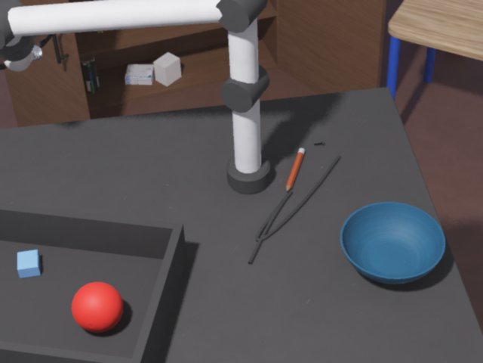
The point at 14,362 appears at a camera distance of 1.32 m.
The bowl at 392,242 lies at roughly 1.51 m from the camera.
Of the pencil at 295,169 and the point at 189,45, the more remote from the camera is the point at 189,45.
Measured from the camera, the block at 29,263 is 1.48 m away.
